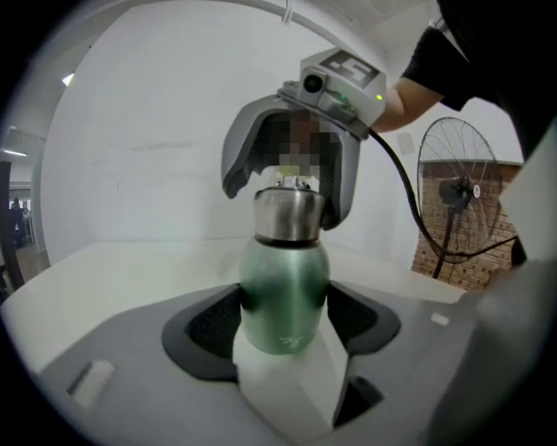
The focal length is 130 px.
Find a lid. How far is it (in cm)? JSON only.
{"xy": [288, 216], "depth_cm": 8.7}
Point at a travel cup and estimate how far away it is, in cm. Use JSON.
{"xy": [285, 287], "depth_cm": 8.7}
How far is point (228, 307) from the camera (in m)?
0.089
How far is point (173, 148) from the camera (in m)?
0.285
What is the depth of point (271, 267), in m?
0.089
